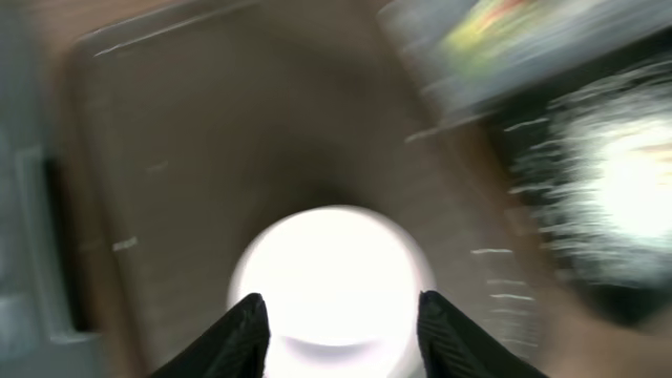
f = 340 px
Measured point to point, the white bowl at <331, 274> and the point at <263, 55> are 21 cm apart.
The white bowl at <331, 274> appears at a camera distance of 27 cm.
The camera is separated from the point at <605, 107> by 31 cm.
Going straight from the point at <411, 190> to the point at <605, 107> covers 20 cm.
Measured in 3D, the distance from the point at <253, 114> to the point at <447, 261> is 21 cm.
